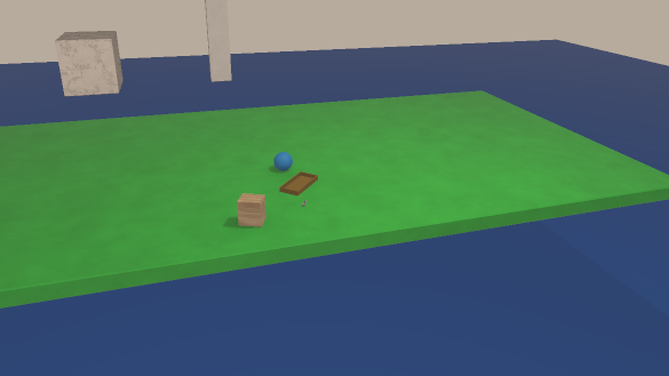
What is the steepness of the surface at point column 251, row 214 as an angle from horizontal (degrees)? 90
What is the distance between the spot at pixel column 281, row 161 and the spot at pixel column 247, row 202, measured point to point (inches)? 8.7
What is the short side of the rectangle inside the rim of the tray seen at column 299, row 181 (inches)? 1.5
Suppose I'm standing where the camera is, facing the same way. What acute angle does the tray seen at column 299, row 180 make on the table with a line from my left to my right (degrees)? 64
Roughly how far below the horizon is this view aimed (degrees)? 26
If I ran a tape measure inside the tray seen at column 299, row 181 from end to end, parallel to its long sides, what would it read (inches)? 3.1
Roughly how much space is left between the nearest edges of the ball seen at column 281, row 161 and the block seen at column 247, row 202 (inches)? 7.4
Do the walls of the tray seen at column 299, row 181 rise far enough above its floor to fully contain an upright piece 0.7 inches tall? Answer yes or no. No
